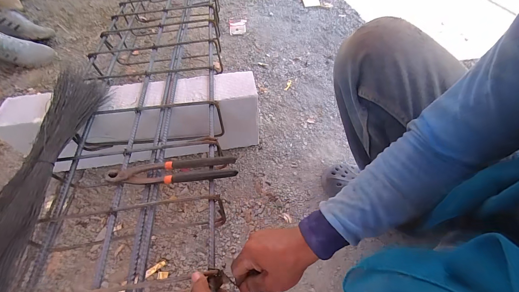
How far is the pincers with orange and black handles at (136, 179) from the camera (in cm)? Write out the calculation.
Endpoints: (104, 176), (234, 163)
Physical span ≈ 23.2 cm
Span in the image = sqrt((234 - 104)^2 + (176 - 163)^2) = 131 px
Focal length ≈ 240 px
Distance from the camera = focal length * physical span / span in the image = 240 * 23.2 / 131 = 42.5 cm
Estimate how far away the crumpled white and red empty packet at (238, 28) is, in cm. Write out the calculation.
Endpoints: (229, 27), (246, 27)
Physical span ≈ 8.1 cm
Span in the image = 246 - 229 = 17 px
Distance from the camera = focal length * physical span / span in the image = 240 * 8.1 / 17 = 114.4 cm
